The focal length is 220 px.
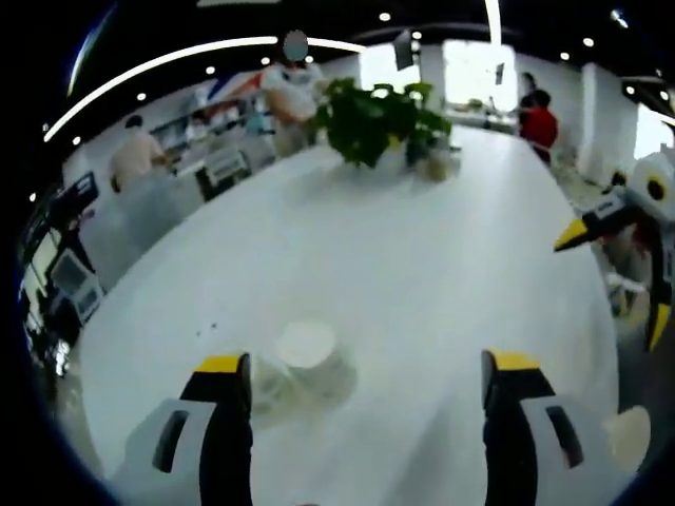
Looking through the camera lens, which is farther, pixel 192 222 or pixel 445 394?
pixel 192 222

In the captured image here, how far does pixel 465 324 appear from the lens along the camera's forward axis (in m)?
0.25

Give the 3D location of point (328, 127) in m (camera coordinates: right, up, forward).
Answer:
(-0.081, 0.341, 0.504)

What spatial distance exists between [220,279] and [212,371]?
0.35 metres

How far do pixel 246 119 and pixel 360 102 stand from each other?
4848mm

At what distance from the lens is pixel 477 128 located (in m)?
2.38

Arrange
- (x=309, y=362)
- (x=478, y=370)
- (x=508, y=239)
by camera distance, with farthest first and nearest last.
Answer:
1. (x=508, y=239)
2. (x=478, y=370)
3. (x=309, y=362)

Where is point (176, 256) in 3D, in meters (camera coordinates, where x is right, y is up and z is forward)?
(-0.503, 0.007, 0.464)

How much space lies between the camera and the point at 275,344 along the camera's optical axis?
25.8cm

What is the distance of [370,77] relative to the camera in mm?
4067

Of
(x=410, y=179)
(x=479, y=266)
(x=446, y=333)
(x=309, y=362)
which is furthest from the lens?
(x=410, y=179)

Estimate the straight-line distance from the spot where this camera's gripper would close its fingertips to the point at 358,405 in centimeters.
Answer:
11.9

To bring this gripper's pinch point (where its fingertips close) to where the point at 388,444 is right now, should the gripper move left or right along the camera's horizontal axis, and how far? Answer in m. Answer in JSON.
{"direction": "right", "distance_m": 0.030}

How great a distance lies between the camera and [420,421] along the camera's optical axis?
0.17m

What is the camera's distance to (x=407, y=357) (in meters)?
0.23

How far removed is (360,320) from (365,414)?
0.388ft

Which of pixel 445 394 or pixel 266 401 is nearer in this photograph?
pixel 266 401

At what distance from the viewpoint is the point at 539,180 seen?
562 mm

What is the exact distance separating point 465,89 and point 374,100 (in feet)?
16.36

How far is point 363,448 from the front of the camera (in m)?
0.16

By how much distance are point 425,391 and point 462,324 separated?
9.7 centimetres

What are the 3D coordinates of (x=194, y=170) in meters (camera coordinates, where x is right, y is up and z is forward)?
(-1.869, 1.006, 1.876)

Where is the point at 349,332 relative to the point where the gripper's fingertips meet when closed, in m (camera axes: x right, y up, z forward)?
(-0.010, -0.039, 0.139)

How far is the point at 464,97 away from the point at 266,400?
5.49 metres

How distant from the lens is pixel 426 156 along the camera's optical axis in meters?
0.55

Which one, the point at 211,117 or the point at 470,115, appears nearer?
the point at 470,115

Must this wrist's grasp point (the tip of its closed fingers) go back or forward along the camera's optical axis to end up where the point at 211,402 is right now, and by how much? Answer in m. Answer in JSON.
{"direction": "back", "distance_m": 0.068}
